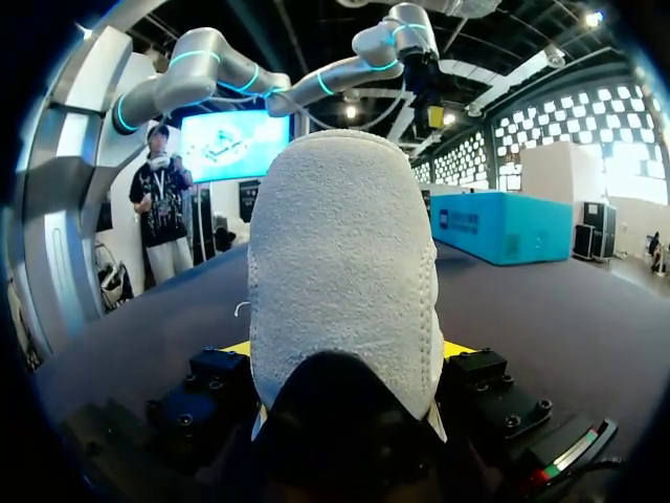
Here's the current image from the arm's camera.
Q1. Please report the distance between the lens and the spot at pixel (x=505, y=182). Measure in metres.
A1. 4.839 metres

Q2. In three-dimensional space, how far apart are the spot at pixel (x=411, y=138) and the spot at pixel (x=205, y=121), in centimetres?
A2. 695.2 centimetres

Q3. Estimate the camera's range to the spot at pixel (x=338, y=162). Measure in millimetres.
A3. 63 millimetres

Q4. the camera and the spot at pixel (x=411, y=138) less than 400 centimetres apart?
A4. no

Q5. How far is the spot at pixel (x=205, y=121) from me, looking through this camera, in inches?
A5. 53.3 inches

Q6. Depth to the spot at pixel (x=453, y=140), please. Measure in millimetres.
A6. 6120 millimetres

